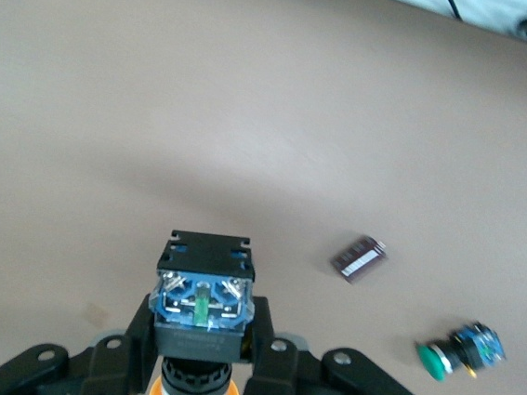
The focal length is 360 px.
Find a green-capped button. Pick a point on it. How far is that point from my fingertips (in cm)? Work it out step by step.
Where the fingertips would meet: pixel (208, 316), depth ≈ 16.4 cm
Green-capped button: pixel (454, 352), depth ≈ 39.5 cm
Ahead = object depth - fingertip depth = 39.5 - 16.4 = 23.1 cm
Right of the fingertips ≈ 25.7 cm
Down from the fingertips ≈ 12.6 cm
Distance = √(ahead² + right² + down²) = √(23.1² + 25.7² + 12.6²) = 36.8 cm
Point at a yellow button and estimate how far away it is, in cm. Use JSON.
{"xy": [203, 304], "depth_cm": 12.8}
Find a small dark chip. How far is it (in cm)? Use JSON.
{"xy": [358, 258], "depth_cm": 39.5}
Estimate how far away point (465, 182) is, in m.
0.404
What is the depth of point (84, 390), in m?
0.090
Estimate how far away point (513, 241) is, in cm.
40.6
